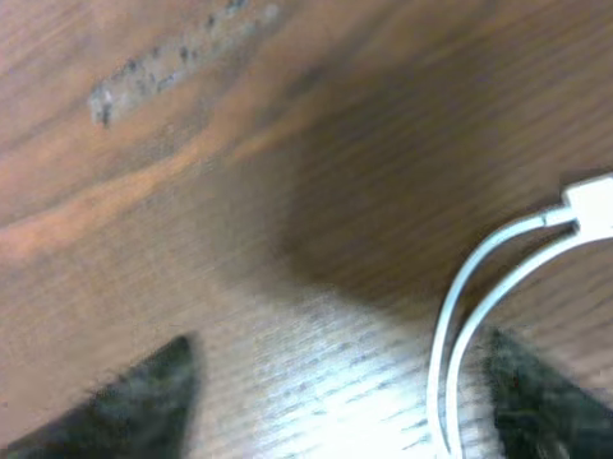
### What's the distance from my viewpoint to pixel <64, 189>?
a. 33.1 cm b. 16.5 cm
b

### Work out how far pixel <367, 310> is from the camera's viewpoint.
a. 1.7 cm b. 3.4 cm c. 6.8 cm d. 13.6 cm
d

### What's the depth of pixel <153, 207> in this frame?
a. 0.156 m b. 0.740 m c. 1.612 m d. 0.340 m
a

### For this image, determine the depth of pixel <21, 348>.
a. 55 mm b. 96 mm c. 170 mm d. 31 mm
c

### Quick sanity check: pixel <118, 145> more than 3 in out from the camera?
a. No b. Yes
b

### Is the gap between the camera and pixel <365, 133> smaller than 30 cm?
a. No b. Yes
b

